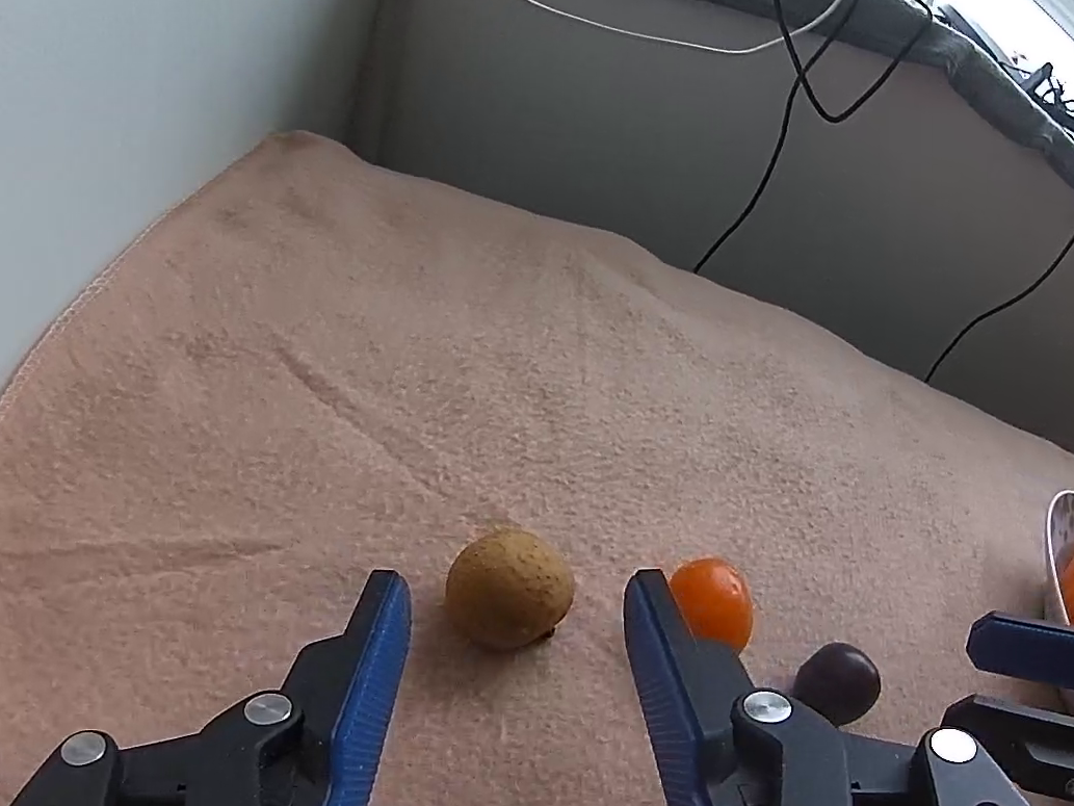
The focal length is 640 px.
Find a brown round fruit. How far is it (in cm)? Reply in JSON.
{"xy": [509, 587], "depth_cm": 13.4}
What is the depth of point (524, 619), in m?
0.135
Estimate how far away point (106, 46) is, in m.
0.120
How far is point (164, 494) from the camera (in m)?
0.139
